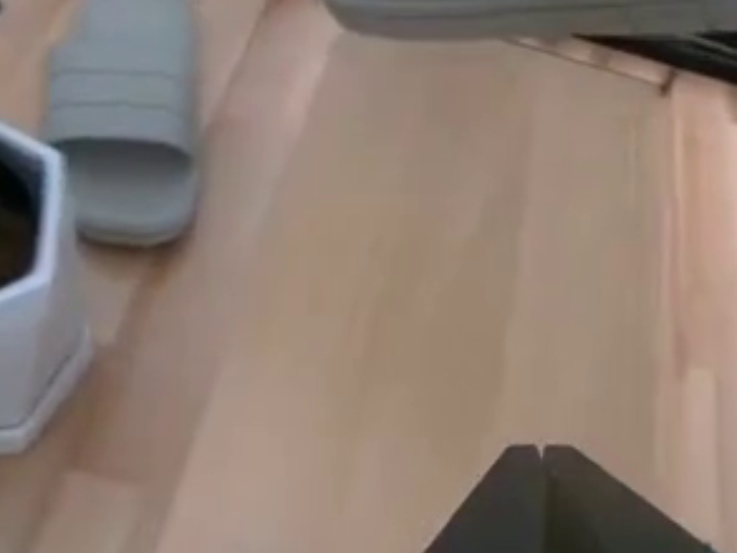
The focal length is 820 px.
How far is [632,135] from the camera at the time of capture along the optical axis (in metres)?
0.464

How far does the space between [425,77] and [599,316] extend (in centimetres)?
17.1

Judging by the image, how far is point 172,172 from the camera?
1.811 ft

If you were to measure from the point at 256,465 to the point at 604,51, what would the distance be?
0.559 m

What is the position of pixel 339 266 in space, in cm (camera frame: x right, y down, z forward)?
(-1.2, -0.4, 38.6)

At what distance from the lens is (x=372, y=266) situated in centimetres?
38.8

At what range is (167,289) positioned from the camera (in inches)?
21.16

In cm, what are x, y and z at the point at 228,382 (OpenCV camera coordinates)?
(-5.6, 4.4, 34.5)

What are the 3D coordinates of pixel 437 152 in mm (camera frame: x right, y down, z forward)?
(38, -64, 434)

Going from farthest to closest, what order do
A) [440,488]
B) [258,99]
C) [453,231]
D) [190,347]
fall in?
[258,99], [190,347], [453,231], [440,488]

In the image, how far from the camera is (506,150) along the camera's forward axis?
0.442 meters

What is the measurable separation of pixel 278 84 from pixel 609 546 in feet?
2.011

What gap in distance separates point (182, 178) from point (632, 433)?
1.103 ft

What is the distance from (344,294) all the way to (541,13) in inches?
6.12

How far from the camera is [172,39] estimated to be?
0.598m

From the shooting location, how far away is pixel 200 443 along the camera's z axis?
1.079ft

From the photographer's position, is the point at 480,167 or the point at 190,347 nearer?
the point at 480,167

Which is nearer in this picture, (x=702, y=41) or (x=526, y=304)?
(x=526, y=304)

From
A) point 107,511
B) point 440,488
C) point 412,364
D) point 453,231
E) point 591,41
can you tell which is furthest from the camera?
point 591,41

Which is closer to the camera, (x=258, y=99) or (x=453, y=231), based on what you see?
(x=453, y=231)

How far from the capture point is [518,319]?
0.381 metres

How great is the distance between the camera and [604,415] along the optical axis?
0.357m

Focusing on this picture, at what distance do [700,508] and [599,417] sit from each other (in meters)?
0.191
